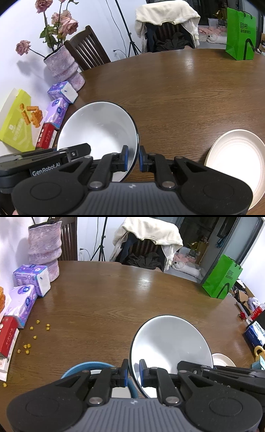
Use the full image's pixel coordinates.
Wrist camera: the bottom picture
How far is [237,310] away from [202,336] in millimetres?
880

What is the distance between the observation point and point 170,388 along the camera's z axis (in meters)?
0.07

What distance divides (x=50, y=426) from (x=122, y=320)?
0.37 metres

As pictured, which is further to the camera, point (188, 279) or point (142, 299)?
point (188, 279)

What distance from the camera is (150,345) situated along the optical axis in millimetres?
170

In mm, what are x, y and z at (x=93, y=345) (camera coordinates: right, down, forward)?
(-102, 54, 326)

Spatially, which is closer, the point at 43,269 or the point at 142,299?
the point at 43,269

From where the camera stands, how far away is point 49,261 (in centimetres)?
35.8

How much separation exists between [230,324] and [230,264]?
1.098 feet

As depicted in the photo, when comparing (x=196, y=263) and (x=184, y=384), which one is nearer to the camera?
(x=184, y=384)

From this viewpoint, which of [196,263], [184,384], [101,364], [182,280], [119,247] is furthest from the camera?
[196,263]

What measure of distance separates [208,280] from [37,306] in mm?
878

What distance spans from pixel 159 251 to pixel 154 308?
1.07m

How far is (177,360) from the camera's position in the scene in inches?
7.17

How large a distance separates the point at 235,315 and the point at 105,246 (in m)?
1.60

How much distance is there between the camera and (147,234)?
42.01 inches

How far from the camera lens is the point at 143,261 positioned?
46.99 inches

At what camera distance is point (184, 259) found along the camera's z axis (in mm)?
3022

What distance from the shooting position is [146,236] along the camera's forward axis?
42.34 inches

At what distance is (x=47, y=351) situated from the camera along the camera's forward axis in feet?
0.92

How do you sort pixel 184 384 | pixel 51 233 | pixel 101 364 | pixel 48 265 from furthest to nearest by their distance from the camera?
pixel 48 265 > pixel 51 233 > pixel 101 364 > pixel 184 384

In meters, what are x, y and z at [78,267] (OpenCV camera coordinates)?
(-0.253, -0.267, 0.532)

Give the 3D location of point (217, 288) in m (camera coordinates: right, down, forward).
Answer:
(0.499, -0.221, 0.633)
